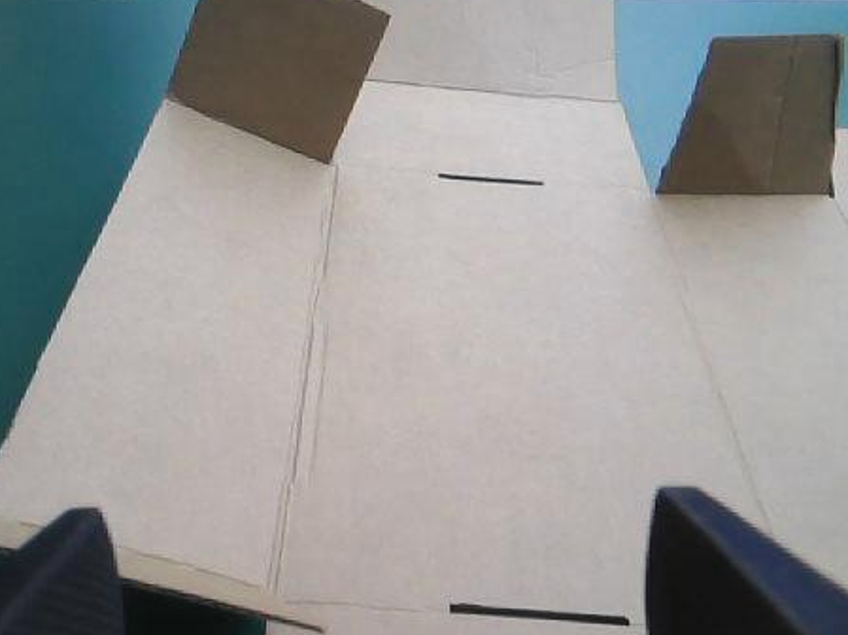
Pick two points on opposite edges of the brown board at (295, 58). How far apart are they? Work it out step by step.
Actual size ≈ 9.6 cm
Endpoints: (193, 18), (359, 84)
Apparent size = √((359 − 193)² + (84 − 18)²) = 179 px
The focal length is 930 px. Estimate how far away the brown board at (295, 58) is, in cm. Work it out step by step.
Distance from the camera = focal length × actual size ÷ apparent size = 930 × 9.6 ÷ 179 = 49.9 cm
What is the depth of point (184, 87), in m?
0.524
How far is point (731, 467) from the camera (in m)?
0.375
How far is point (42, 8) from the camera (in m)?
0.651
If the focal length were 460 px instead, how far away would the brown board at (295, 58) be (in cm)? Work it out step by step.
Distance from the camera = focal length × actual size ÷ apparent size = 460 × 9.6 ÷ 179 = 24.7 cm
